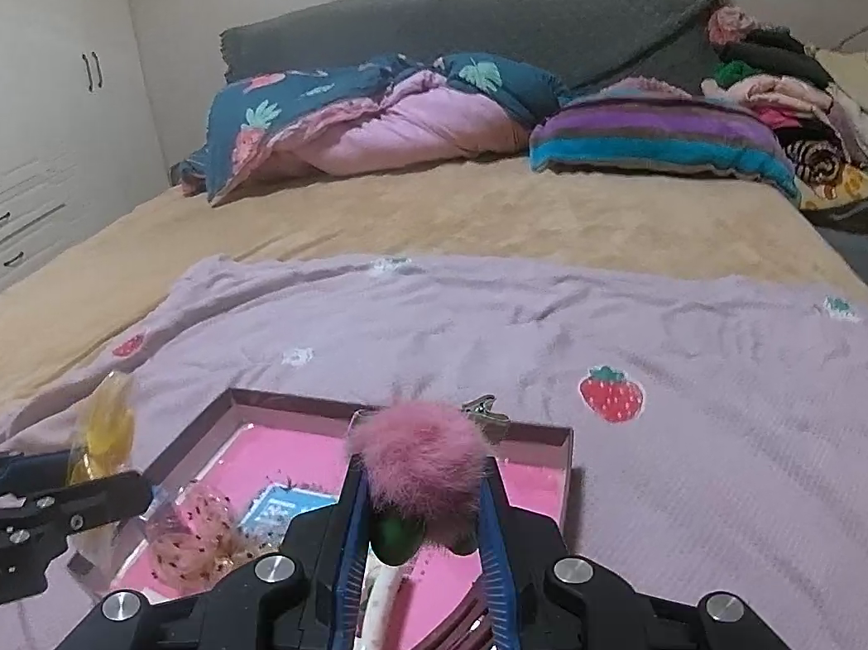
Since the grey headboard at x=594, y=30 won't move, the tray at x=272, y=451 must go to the right in the image to meet it.
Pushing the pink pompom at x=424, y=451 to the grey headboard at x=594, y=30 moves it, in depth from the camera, farther
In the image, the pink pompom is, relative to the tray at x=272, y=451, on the right.
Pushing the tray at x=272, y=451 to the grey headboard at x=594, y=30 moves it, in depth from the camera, farther
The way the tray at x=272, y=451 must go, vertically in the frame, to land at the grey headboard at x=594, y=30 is up.
